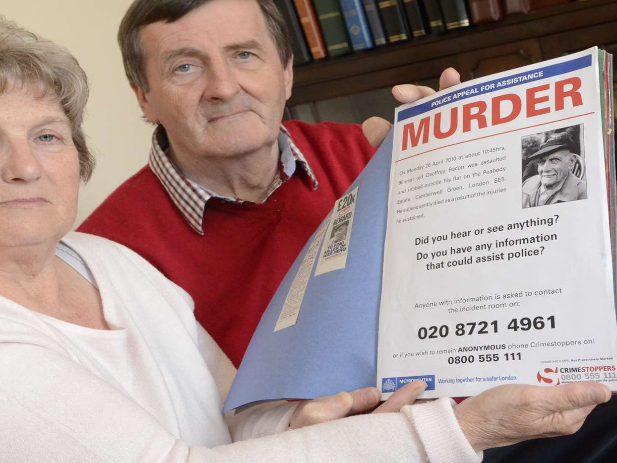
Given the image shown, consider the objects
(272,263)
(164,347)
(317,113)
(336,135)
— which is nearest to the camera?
(164,347)

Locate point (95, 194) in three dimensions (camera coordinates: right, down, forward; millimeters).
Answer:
(-533, -92, 2019)

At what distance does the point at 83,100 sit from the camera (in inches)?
46.3

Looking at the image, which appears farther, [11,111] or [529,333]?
[11,111]

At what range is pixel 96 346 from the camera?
1.07 metres

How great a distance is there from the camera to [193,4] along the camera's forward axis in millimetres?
1432

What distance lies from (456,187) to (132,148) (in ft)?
4.57

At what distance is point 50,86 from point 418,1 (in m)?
1.02

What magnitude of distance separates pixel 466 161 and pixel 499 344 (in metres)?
0.21

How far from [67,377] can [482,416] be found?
1.42ft

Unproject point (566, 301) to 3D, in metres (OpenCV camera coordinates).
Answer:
(0.25, 0.07, 0.81)

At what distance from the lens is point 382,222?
982 millimetres

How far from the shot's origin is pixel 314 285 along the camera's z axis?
1.02 metres

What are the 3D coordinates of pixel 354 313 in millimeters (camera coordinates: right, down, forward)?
(53, 95, 947)

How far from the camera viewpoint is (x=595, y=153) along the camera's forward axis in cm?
84

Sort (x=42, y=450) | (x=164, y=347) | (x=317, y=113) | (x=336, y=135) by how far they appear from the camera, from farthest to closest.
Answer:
(x=317, y=113) > (x=336, y=135) > (x=164, y=347) > (x=42, y=450)

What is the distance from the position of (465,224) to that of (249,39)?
0.74m

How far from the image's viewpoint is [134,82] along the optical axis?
1568 millimetres

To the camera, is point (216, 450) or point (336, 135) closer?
point (216, 450)

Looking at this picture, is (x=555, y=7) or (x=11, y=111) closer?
(x=11, y=111)

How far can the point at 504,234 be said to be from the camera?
2.82ft

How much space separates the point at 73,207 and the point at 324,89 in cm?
106

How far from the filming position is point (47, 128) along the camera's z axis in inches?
42.9
